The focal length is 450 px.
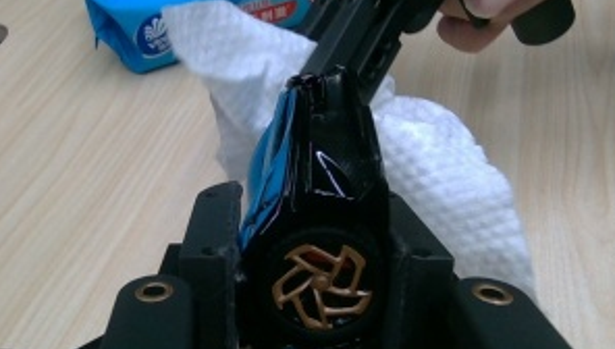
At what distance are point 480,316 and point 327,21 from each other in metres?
0.105

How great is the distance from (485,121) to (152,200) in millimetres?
191

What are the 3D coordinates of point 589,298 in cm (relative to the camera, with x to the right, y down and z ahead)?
(11.7, 5.2, 20.1)

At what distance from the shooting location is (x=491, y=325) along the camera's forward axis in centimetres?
6.2

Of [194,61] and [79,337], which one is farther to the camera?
[79,337]

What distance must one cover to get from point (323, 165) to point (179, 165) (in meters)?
0.192

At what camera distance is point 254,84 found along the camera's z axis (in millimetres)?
126

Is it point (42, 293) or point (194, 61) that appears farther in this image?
point (42, 293)

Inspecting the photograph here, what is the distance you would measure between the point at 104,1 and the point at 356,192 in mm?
263

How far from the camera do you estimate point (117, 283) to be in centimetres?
21.0

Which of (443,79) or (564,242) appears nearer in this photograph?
(564,242)

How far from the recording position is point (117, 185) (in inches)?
9.76

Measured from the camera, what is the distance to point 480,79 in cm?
28.8

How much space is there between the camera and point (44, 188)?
0.815 ft

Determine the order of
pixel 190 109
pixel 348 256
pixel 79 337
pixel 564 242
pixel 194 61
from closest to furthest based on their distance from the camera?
pixel 348 256
pixel 194 61
pixel 79 337
pixel 564 242
pixel 190 109

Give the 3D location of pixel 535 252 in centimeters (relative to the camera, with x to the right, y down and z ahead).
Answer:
(10.2, 3.5, 21.5)

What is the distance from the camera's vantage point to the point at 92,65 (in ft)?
1.043

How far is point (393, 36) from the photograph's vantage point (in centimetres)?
13.9

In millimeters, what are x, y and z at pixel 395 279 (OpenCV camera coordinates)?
(14, 17, 75)

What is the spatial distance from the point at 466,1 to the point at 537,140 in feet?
0.434

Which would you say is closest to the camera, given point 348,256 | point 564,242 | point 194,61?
point 348,256

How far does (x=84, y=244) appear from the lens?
0.225 meters

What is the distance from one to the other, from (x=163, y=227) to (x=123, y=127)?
0.085 metres
